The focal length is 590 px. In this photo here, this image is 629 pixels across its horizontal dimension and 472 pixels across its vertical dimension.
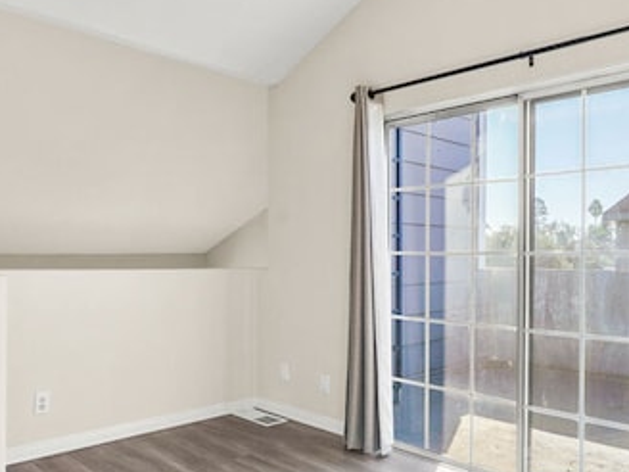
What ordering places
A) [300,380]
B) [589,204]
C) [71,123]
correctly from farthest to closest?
[300,380] → [71,123] → [589,204]

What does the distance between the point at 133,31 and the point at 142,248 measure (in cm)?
183

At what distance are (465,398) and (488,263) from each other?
77cm

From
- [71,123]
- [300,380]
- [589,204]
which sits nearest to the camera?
[589,204]

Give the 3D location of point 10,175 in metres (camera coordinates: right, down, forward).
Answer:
(-1.75, -0.34, 3.38)

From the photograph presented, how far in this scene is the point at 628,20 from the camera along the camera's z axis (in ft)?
8.67

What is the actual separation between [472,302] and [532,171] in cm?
76

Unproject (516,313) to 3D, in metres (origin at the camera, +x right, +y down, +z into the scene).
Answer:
(1.04, 0.41, 3.07)

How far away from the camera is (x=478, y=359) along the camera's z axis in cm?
324

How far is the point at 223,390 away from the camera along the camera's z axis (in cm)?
440

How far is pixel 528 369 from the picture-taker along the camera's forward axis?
303cm

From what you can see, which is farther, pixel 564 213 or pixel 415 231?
pixel 415 231

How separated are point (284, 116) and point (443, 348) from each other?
6.42ft

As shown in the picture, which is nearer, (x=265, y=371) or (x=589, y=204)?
(x=589, y=204)

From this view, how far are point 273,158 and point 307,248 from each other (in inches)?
29.9

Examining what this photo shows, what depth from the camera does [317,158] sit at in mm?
3990

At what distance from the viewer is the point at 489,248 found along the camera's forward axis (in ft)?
10.6

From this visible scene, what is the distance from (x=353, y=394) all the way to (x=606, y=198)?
68.9 inches

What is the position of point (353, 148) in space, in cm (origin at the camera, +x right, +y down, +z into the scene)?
(24, -53, 364)

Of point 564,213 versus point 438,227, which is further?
point 438,227

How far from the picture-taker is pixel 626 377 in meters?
2.71

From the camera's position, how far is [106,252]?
4.42 meters

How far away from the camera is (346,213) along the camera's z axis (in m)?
3.80
